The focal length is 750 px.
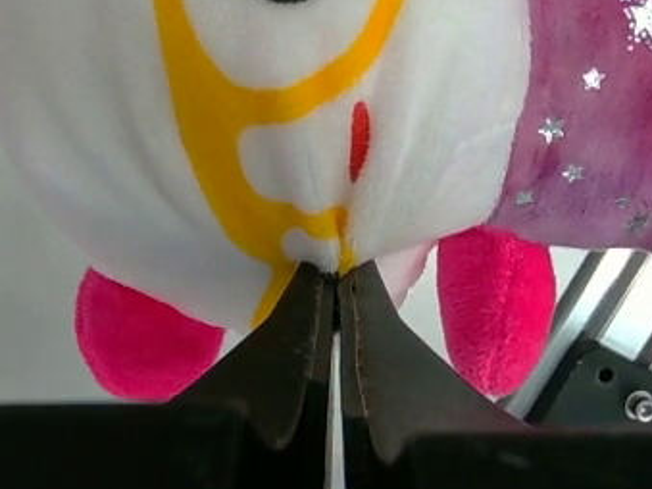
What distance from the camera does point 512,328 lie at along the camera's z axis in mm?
157

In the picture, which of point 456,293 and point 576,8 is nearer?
point 576,8

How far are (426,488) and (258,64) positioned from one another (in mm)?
88

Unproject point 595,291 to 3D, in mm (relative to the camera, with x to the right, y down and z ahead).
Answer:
(114, 20, 319)

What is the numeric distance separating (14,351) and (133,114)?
0.201 m

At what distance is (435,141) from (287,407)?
63 millimetres

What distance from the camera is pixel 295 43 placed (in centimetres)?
11.1

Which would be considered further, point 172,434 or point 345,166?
point 345,166

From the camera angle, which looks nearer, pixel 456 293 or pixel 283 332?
pixel 283 332

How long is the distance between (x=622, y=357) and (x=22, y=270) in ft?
0.812

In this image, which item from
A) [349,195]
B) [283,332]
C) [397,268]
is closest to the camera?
[283,332]

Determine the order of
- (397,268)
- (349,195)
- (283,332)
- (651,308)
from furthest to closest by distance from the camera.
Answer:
(651,308) > (397,268) > (349,195) > (283,332)

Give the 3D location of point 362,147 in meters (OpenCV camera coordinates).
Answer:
(0.006, -0.016, 0.120)

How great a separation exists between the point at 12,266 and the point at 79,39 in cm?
18.5

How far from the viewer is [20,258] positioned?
28.2 cm

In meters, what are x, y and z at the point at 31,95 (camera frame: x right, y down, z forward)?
(-0.050, -0.025, 0.126)

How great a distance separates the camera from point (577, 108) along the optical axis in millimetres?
135

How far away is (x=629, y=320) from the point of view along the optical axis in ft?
1.066

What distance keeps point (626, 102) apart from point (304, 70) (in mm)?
64

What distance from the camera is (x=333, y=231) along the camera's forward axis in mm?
126

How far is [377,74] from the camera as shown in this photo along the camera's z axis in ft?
0.382

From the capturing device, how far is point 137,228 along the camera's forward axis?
13.4cm

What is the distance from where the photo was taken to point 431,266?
0.302 m
